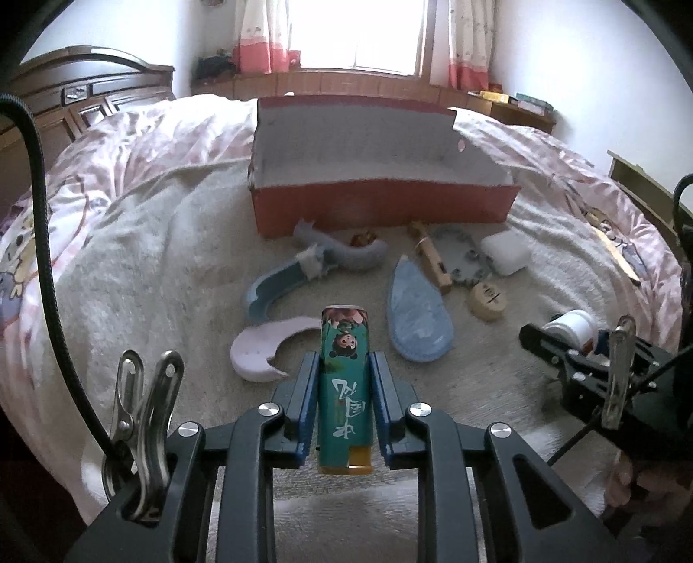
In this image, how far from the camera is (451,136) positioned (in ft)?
1.057

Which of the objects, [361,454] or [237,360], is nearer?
[361,454]

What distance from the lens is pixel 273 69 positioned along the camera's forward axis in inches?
68.48

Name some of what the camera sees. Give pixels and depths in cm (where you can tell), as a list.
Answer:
- pale crescent (264, 351): 14.2 cm
- red open box (381, 173)
- green lighter (345, 381): 10.7 cm

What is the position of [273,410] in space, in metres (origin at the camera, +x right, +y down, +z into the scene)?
(-0.023, 0.037, 0.076)

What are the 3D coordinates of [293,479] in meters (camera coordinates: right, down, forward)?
(-0.027, 0.095, 0.109)

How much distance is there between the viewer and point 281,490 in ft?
0.341

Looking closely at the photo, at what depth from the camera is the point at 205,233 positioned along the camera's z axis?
0.216 meters

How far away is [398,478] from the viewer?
11.2 centimetres

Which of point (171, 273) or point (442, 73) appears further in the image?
point (442, 73)

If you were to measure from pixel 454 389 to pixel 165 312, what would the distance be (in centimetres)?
19.9

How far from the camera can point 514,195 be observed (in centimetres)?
23.9

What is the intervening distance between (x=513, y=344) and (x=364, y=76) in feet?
8.298

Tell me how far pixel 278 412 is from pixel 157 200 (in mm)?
293

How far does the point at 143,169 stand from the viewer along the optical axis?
1.177 feet

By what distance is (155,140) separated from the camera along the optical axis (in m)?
0.414

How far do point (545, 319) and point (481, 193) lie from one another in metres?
0.132

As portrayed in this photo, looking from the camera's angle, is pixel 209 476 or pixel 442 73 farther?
pixel 442 73
